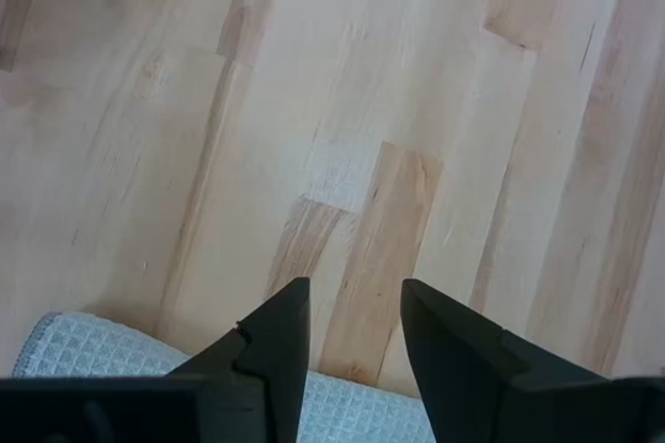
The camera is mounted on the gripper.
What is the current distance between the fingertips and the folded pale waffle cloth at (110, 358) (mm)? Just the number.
167
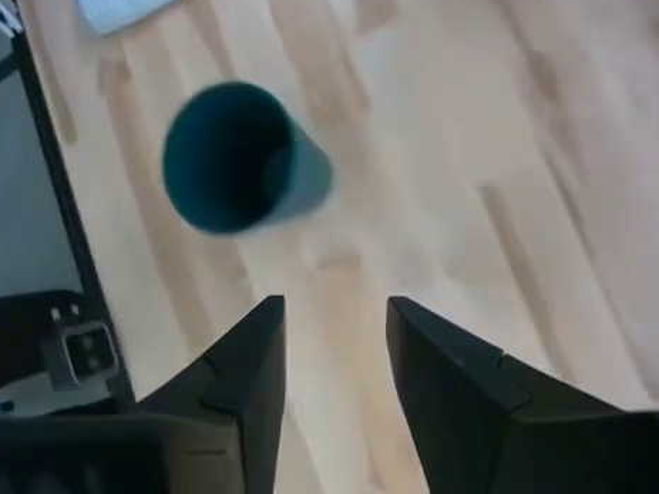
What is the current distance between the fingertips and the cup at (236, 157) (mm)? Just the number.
223
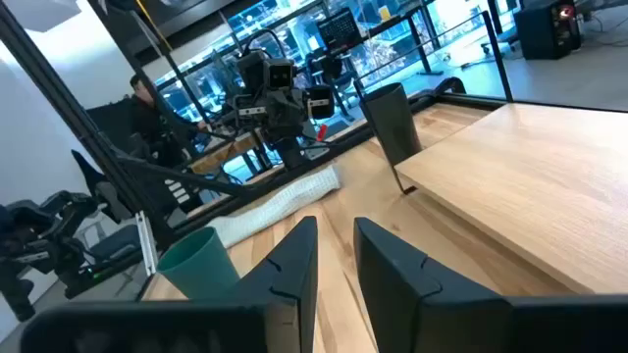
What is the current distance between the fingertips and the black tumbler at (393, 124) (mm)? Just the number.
440
